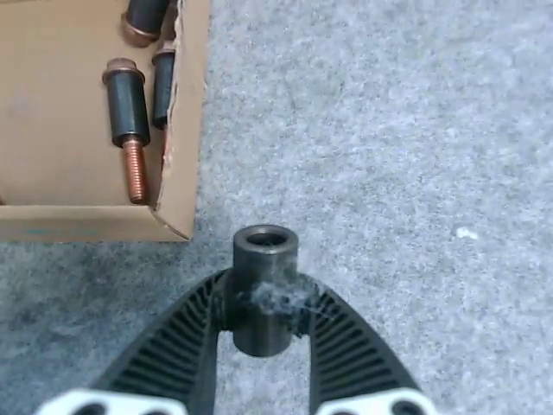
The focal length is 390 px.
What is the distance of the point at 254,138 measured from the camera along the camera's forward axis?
0.668 ft

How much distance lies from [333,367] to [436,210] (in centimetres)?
12.2

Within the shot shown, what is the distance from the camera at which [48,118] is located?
21.2 cm

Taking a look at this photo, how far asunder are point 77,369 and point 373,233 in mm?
151

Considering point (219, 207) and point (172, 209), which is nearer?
point (172, 209)

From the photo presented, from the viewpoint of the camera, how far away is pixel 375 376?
0.09 m

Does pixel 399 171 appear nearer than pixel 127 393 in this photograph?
No

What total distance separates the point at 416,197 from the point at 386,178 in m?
0.02

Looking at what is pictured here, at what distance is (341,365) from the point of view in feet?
0.29

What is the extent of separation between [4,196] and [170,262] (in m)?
0.10

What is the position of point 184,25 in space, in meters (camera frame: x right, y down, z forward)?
(-0.044, -0.079, 0.171)

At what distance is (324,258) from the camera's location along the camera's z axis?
0.18 m

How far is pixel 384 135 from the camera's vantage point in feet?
0.66

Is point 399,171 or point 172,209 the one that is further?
point 399,171

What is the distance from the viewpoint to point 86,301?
0.613 feet

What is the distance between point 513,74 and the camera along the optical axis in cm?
20.4

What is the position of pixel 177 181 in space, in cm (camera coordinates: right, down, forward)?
(-4.5, -1.1, 16.2)

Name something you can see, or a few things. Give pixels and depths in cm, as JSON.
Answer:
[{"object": "dark sleeve", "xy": [263, 260], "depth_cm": 10.5}, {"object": "box", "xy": [79, 208], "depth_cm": 14.4}]
